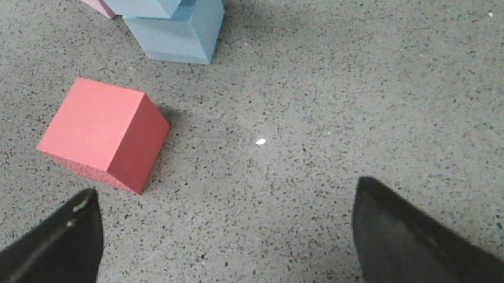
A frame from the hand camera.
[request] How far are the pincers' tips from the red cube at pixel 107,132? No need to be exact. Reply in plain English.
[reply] The gap is 200 millimetres.
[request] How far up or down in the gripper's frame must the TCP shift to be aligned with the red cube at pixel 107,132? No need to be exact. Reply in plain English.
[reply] Move 56 millimetres down.
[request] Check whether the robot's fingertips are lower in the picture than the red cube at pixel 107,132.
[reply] Yes.
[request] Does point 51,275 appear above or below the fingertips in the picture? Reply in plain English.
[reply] Point 51,275 appears below the fingertips in the picture.
